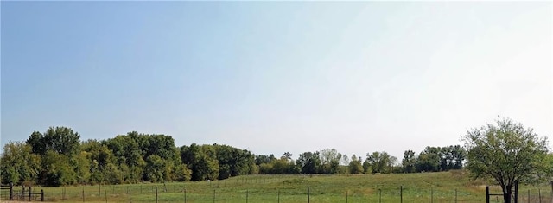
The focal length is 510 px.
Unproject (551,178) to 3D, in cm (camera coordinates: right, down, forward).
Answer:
(1737, 485, 3197)

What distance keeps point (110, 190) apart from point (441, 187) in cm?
4563

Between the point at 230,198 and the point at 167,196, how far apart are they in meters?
9.40

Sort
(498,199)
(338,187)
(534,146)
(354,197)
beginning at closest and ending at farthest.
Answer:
(534,146) → (498,199) → (354,197) → (338,187)

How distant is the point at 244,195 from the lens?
55844 millimetres

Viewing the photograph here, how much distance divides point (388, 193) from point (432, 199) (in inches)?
472

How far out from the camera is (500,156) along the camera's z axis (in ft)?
96.3

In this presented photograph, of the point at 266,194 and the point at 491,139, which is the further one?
the point at 266,194

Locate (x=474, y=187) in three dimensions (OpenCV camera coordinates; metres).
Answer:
(24.03, 10.37, 61.38)

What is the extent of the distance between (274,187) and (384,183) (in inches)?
646

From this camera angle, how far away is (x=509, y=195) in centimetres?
2753

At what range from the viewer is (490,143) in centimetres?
3020

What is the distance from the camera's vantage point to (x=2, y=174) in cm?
7300

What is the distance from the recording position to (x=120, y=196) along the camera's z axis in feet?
180

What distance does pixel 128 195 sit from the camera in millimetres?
56688

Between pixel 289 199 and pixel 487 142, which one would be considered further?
pixel 289 199

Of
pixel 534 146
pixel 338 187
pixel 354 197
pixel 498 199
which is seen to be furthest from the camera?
pixel 338 187

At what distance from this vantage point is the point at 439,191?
5653 centimetres

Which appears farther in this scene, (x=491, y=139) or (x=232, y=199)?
(x=232, y=199)

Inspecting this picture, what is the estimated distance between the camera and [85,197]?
172ft

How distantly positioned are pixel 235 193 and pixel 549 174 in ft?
124

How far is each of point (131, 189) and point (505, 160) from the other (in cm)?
5855

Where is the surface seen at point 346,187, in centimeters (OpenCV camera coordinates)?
(956, 1161, 6875)
